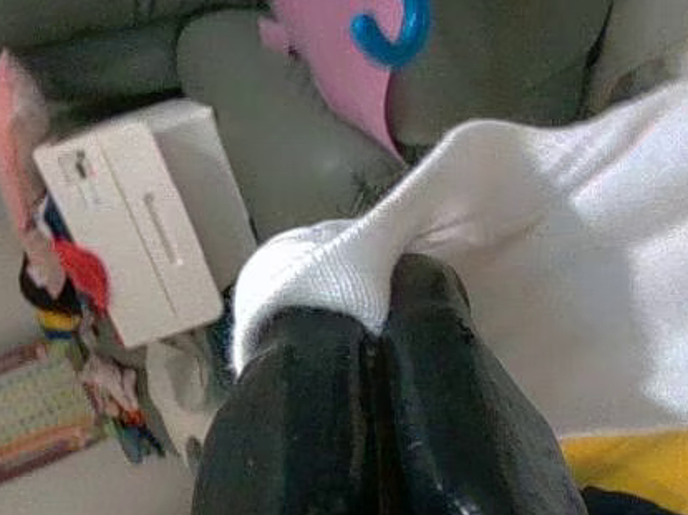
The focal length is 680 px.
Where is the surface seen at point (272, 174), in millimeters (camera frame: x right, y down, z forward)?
(-99, -113, 921)

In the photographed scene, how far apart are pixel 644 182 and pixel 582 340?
2.7 centimetres

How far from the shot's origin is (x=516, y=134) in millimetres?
98

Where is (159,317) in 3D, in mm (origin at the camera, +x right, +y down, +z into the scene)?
(-274, 89, 996)

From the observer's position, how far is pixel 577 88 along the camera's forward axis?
916 mm

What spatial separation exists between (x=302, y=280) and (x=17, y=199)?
1.006 meters

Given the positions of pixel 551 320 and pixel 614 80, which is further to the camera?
pixel 614 80

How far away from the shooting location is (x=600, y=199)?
0.105 meters

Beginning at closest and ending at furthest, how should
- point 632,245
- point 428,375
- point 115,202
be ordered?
point 428,375, point 632,245, point 115,202

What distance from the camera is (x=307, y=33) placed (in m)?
0.806

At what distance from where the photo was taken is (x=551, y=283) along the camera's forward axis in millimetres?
111

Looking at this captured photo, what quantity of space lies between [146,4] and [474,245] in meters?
1.015

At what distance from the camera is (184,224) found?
95.8 cm

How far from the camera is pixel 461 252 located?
10.2 centimetres

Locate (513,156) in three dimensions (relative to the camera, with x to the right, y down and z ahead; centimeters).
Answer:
(2.5, -1.5, 9.9)

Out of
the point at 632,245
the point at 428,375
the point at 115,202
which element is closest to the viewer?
the point at 428,375

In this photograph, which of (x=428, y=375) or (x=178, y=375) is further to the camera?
(x=178, y=375)

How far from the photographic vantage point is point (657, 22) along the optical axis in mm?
886

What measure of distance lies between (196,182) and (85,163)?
18.1 centimetres

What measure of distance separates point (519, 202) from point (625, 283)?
24 millimetres

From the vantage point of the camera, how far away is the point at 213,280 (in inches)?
40.53

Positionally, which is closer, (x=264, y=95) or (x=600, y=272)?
(x=600, y=272)

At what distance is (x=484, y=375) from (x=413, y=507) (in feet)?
0.049
